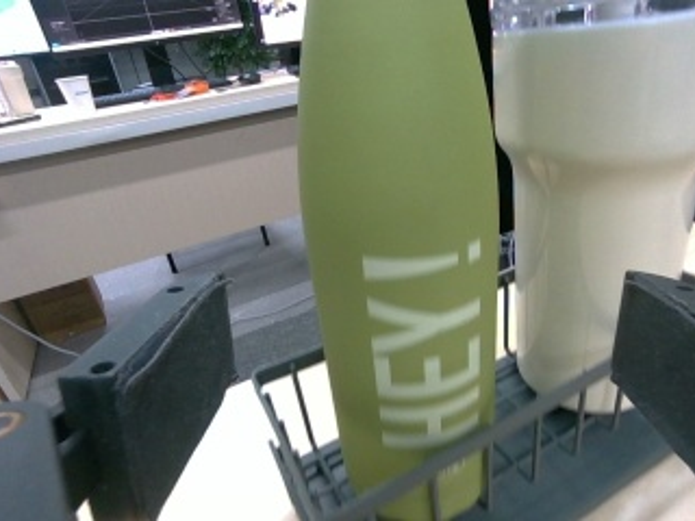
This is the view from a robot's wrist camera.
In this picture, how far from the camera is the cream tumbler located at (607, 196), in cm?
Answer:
approximately 18.3 cm
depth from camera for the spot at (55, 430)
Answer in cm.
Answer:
approximately 6.6 cm
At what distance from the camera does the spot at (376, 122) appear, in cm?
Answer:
approximately 12.7 cm
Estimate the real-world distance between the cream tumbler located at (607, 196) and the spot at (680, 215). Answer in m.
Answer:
approximately 0.036 m
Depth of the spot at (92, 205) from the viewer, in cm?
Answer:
approximately 134.7 cm
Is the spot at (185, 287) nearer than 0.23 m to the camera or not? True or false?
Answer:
true
